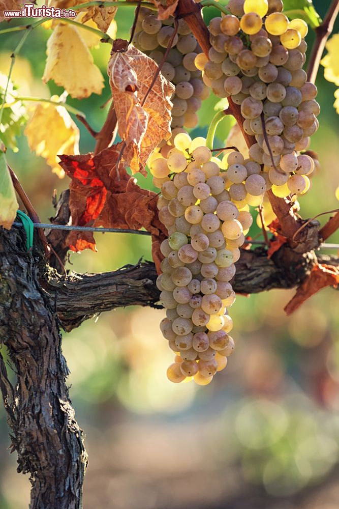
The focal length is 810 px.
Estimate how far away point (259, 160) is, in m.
0.603
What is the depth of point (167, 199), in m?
0.624
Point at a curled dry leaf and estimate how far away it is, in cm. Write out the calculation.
Position in the image: (130, 100)
Edges: (126, 41), (144, 170)
Size in pixels = √((144 − 126)² + (170 − 41)²) = 130 px
Real size ≈ 9.3 cm
Distance = focal length × real size ÷ size in pixels = 810 × 9.3 ÷ 130 = 57.9 cm
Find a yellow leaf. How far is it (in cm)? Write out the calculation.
Position in the image: (52, 134)
Edges: (44, 103), (62, 177)
Size in pixels = √((62 − 44)² + (177 − 103)²) = 76 px
Real size ≈ 7.4 cm
Distance = focal length × real size ÷ size in pixels = 810 × 7.4 ÷ 76 = 78.9 cm
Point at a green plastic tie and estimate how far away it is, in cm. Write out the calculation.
Position in the image: (27, 228)
Edges: (20, 210), (31, 247)
Size in pixels = √((31 − 20)² + (247 − 210)²) = 39 px
Real size ≈ 2.9 cm
Distance = focal length × real size ÷ size in pixels = 810 × 2.9 ÷ 39 = 60.2 cm
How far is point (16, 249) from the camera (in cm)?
61.0
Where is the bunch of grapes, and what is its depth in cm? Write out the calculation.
Position in the image: (198, 255)
Edges: (198, 383), (200, 139)
Size in pixels = √((200 − 198)² + (383 − 139)²) = 244 px
Real size ≈ 18.2 cm
Distance = focal length × real size ÷ size in pixels = 810 × 18.2 ÷ 244 = 60.4 cm
